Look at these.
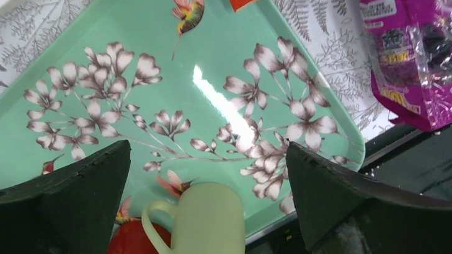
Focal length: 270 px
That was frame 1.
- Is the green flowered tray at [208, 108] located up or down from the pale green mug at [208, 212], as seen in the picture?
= up
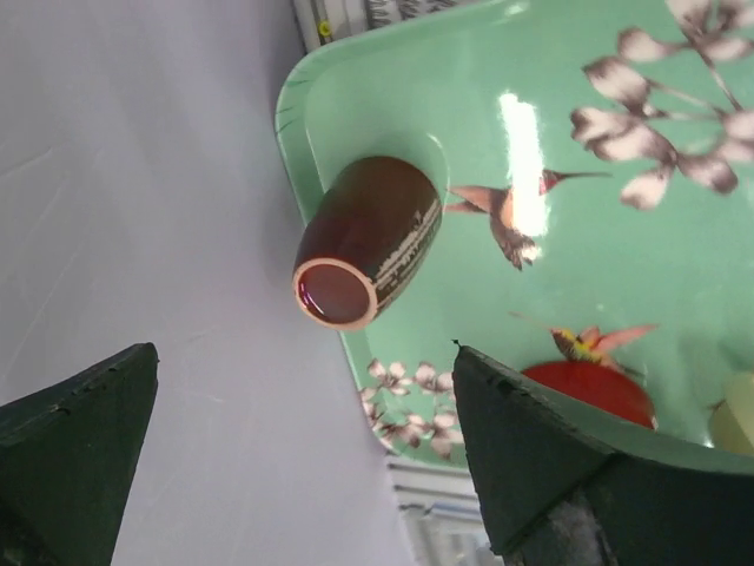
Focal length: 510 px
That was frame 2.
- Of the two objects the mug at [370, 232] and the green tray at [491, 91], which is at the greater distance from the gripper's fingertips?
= green tray
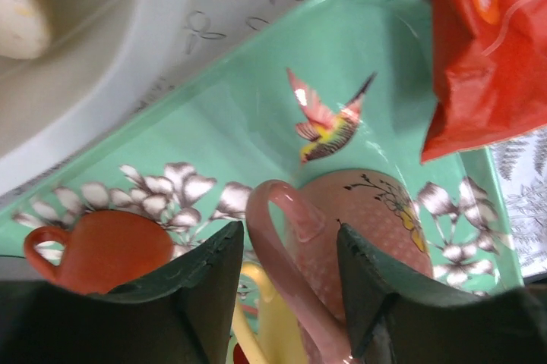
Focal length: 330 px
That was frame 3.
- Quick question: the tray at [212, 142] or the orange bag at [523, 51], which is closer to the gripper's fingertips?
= tray
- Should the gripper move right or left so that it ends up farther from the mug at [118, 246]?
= right
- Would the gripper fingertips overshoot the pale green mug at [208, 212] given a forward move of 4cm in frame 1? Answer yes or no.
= yes
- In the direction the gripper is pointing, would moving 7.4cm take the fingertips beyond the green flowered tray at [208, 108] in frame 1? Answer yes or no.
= no
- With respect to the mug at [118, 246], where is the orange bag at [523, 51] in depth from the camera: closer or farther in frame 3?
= closer
